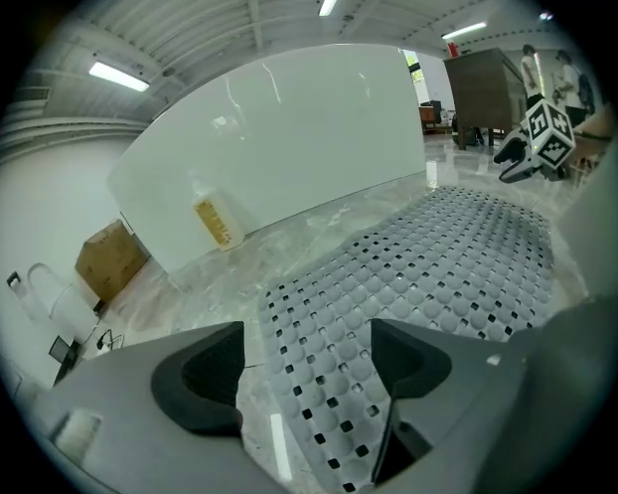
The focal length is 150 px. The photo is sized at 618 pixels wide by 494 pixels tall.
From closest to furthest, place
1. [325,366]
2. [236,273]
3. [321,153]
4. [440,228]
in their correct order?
[325,366] < [440,228] < [236,273] < [321,153]

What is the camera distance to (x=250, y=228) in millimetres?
562

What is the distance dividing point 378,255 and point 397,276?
5.7cm

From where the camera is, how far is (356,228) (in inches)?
14.02

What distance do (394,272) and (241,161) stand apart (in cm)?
52.8

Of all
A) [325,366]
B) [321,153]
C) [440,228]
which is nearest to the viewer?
[325,366]

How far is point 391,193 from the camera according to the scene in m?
0.451

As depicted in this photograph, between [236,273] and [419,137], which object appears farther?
[419,137]

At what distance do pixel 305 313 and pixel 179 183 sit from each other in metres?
0.599

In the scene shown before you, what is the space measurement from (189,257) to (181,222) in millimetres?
173

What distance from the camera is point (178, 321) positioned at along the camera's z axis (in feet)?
0.937

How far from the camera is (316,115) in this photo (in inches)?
15.59

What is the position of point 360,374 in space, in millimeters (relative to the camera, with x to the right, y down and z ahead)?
(53, 133, 123)

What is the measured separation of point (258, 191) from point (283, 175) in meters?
0.103

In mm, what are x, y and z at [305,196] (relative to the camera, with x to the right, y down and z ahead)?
(-13, -187, 536)

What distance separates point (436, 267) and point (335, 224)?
268 mm

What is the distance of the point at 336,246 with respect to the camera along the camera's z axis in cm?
32.5

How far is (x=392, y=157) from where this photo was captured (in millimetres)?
502

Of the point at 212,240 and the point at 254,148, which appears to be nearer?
the point at 254,148

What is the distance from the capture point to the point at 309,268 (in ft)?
0.949

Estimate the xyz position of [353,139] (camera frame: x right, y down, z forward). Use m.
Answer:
(0.155, -0.380, 0.452)

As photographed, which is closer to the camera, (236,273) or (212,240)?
(236,273)

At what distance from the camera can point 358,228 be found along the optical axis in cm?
35.3
